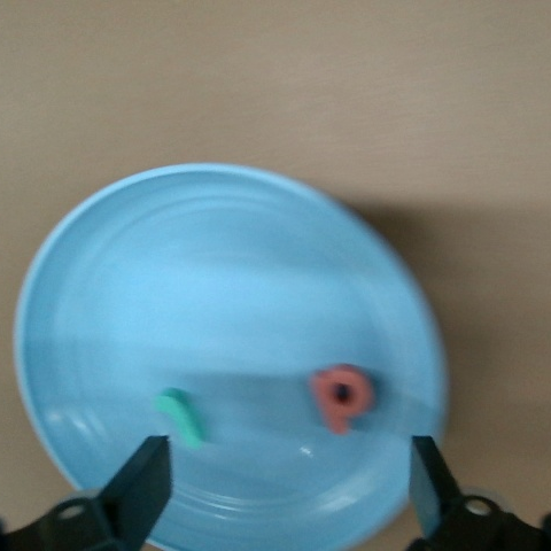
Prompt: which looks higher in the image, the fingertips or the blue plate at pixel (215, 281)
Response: In the image, the blue plate at pixel (215, 281) appears higher than the fingertips.

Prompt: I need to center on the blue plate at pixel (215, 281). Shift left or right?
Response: Left for the blue plate at pixel (215, 281).

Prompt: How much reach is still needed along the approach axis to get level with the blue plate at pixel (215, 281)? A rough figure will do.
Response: Estimated 5 centimetres.

